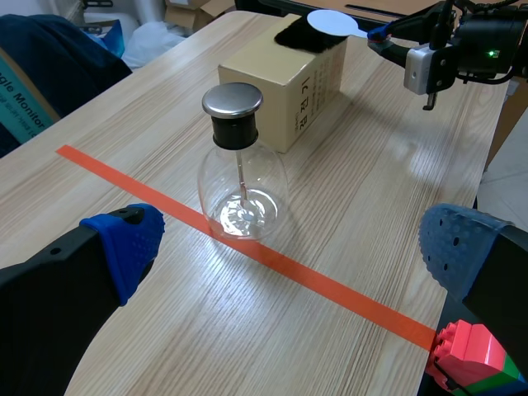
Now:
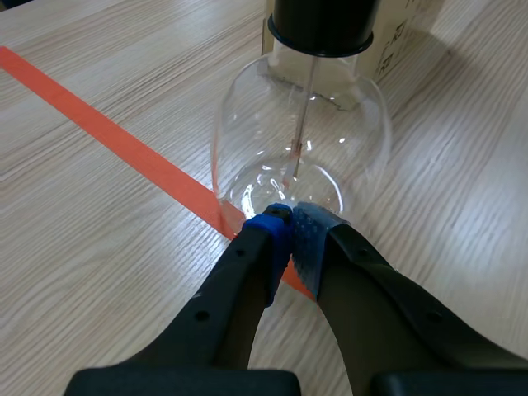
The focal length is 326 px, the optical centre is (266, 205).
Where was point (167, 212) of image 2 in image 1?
[180, 230]
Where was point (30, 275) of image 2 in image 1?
hidden
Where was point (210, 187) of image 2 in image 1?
[202, 213]
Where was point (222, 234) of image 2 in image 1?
[212, 237]
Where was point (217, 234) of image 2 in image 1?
[209, 238]
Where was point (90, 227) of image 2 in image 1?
hidden
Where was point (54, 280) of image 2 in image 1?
hidden
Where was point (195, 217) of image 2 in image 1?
[195, 230]
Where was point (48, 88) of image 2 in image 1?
[99, 167]
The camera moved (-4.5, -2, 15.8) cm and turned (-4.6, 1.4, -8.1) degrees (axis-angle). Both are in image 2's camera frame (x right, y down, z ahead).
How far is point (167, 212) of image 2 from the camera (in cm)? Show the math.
Same point in image 1: (180, 230)
Lens distortion: small
Corrected for the turn = (180, 230) rotated by (4.6, -1.4, 8.1) degrees = (171, 191)
Shift in y = 191 - 212 = -21 px
Pixels from centre = 191 - 205 = -14 px
Depth = (focal length * move down - pixels from centre * move ahead) / shift = (326 * (-2) - (-14) * 15.8) / (-21) = (-652 - (-221.2)) / (-21) = -430.8 / (-21) = 20.5 cm
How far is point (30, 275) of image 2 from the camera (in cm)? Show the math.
Same point in image 1: hidden, so can't triangulate
Depth ~ 17.9 cm
